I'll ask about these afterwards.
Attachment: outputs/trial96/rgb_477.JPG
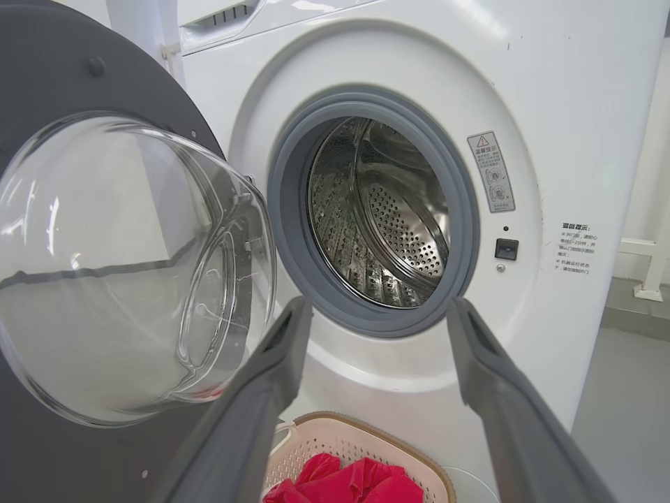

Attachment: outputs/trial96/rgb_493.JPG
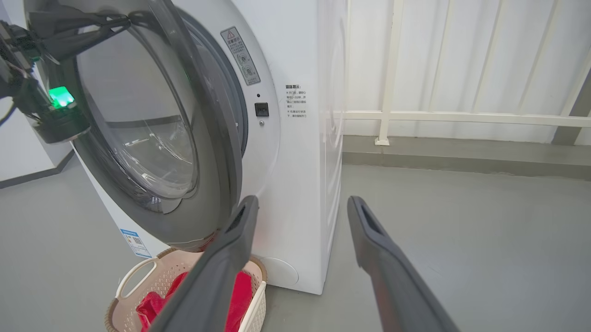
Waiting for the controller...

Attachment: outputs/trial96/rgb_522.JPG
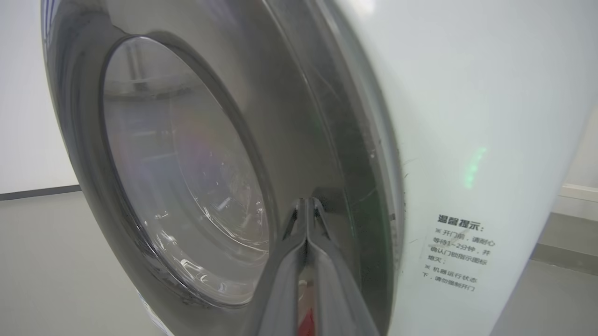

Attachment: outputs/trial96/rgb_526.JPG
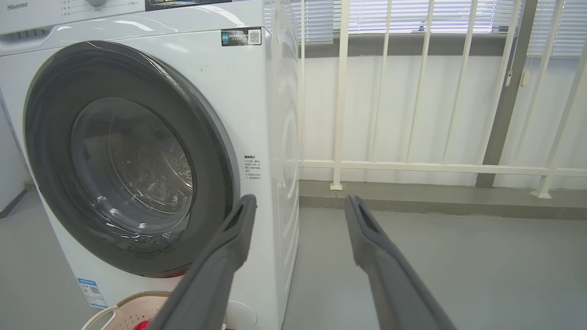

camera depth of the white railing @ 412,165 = 119.7 centimeters
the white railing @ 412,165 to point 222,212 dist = 110.9 centimeters
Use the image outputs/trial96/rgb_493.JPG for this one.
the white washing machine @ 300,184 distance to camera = 38.6 centimeters
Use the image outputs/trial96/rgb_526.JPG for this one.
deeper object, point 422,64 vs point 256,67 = Point 422,64
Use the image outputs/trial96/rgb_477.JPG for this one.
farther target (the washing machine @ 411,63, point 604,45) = The washing machine @ 411,63
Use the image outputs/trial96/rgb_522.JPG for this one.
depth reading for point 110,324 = 58.7 centimeters
